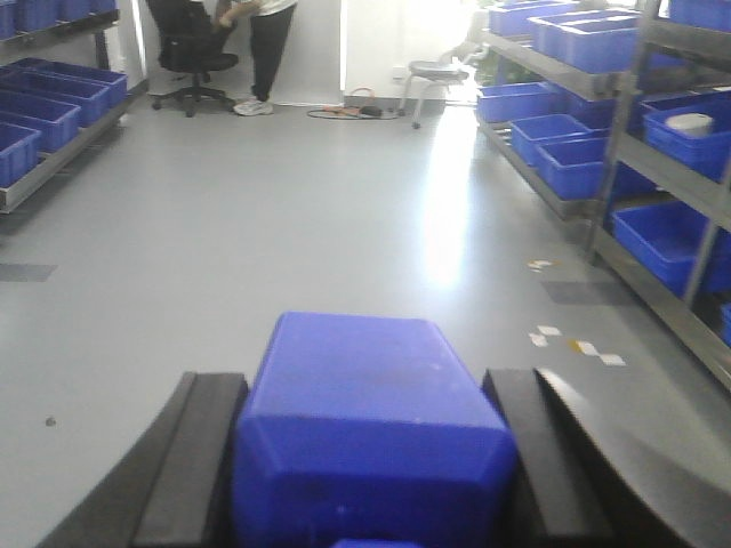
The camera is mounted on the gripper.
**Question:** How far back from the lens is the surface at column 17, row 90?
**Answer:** The camera is 2874 millimetres from the surface at column 17, row 90.

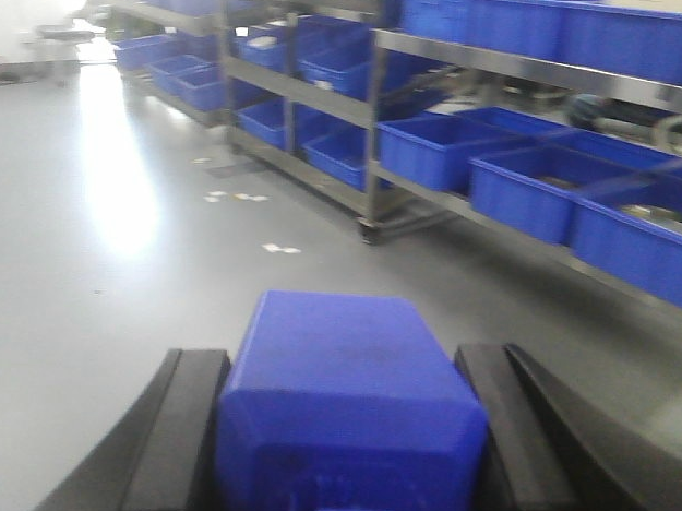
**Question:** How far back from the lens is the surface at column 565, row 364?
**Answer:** The camera is 1663 millimetres from the surface at column 565, row 364.

